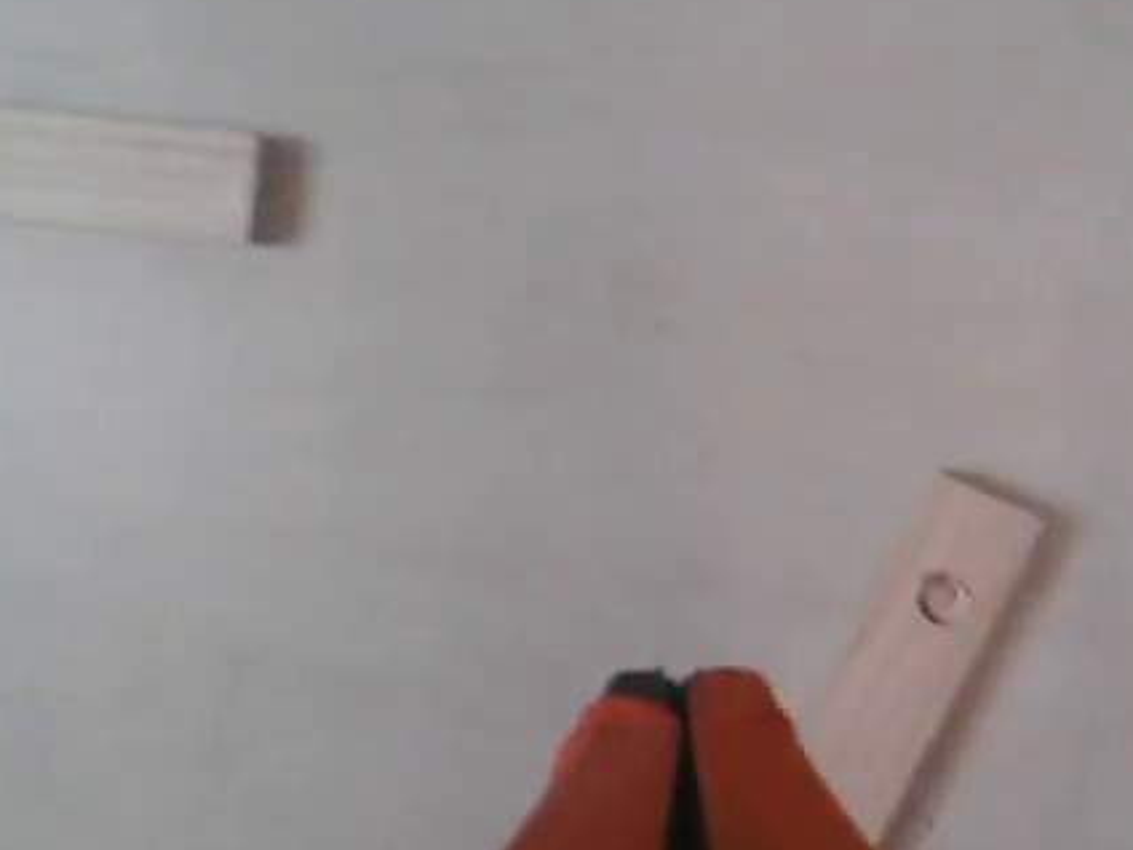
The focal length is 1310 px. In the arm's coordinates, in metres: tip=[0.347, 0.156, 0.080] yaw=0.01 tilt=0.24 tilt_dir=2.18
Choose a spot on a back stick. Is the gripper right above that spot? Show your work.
Back stick: pixel (54, 164)
Where the gripper would land: (761, 530)
Error right in the image ≈ -0.115 m
Error up in the image ≈ 0.055 m
Image right, in the arm's axes = (cos(yaw), sin(yaw)) = (cos(0.01), sin(0.01)) = (1.000, 0.010)
Image up, in the arm's axes = (-sin(yaw), cos(yaw)) = (-0.010, 1.000)
Move = error right * image right + error up * image up = -0.115 * (1.000, 0.010) + 0.055 * (-0.010, 1.000) = (-0.116, 0.054) m
Goal = tip + move = (0.347, 0.156) + (-0.116, 0.054) = (0.231, 0.210) m
Distance to move = sqrt((-0.116)^2 + 0.054^2) = 0.128 m
Lined up (within 0.02 m)? 0.128 >= 0.02, so no
